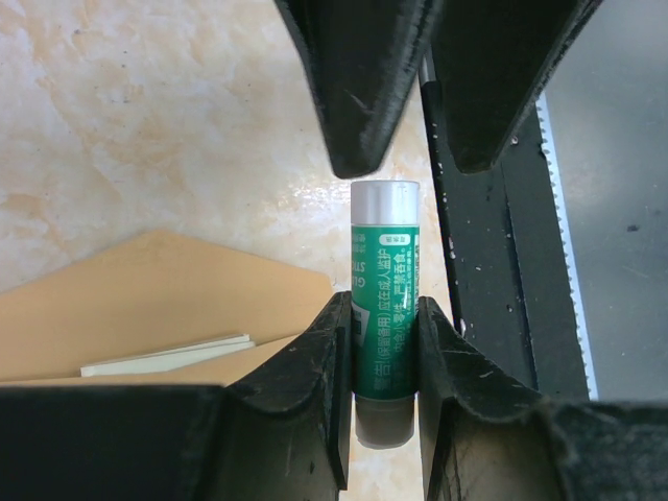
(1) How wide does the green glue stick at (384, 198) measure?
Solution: 1.7 centimetres
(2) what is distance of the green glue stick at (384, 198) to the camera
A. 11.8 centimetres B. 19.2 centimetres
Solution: A
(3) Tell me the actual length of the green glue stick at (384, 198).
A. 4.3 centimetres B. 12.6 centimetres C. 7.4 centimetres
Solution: C
